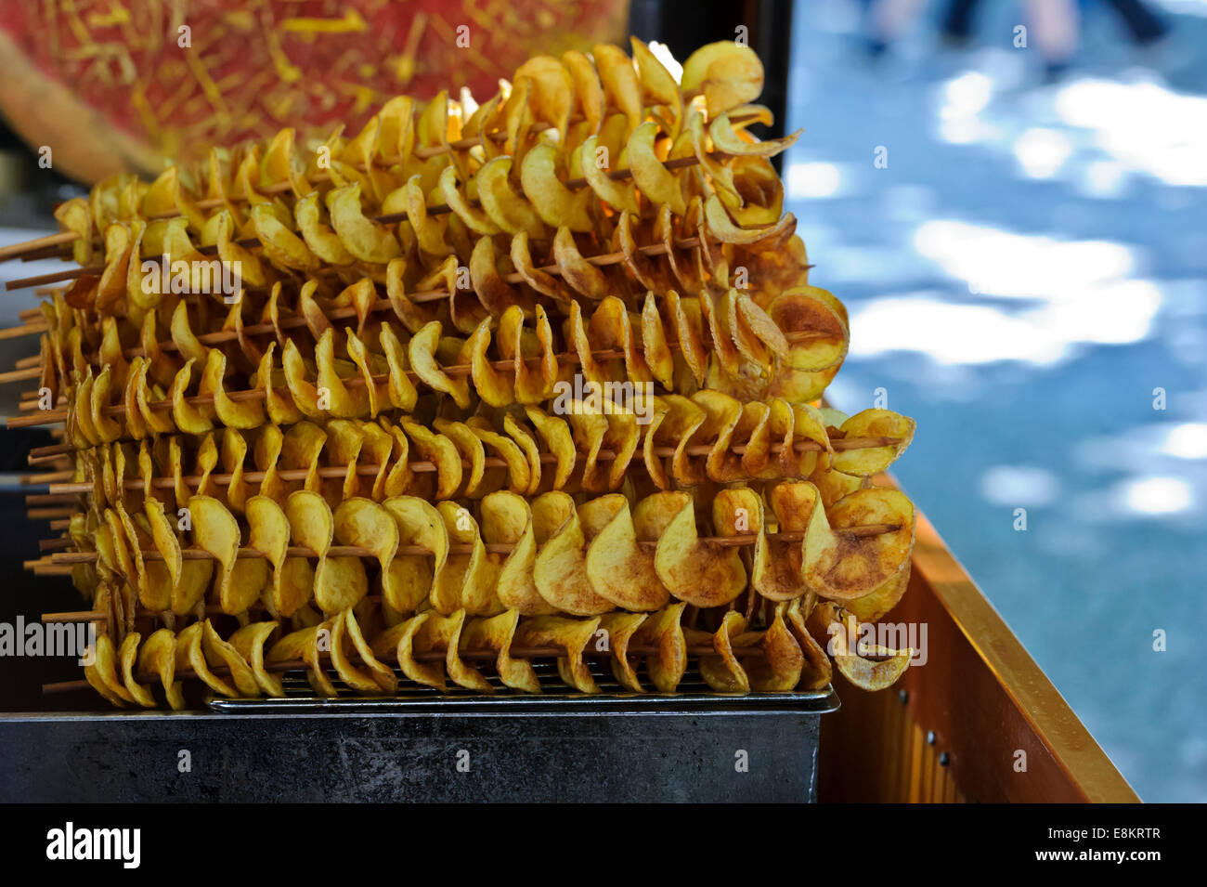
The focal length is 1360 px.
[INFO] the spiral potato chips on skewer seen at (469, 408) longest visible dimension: 365 millimeters
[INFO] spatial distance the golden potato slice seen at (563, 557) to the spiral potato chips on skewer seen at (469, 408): 95 millimeters
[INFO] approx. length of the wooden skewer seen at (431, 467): 365 millimeters
